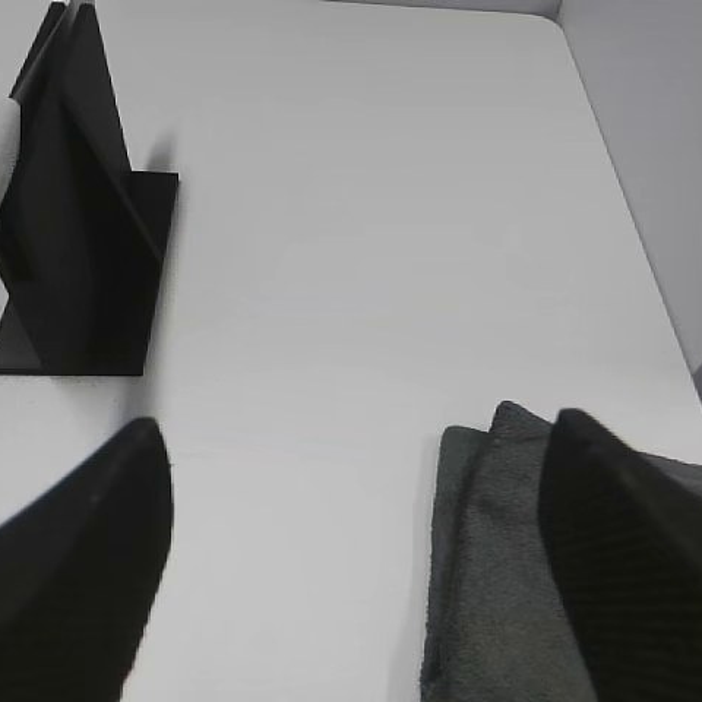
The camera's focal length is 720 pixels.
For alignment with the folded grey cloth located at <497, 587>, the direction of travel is right.
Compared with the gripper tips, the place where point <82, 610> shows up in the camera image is lower.
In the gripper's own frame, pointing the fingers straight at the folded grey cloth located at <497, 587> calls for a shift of 6 centimeters right and 16 centimeters down.
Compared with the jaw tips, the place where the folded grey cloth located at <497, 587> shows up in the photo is lower.
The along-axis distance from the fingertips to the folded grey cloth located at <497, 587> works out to 14 centimeters.
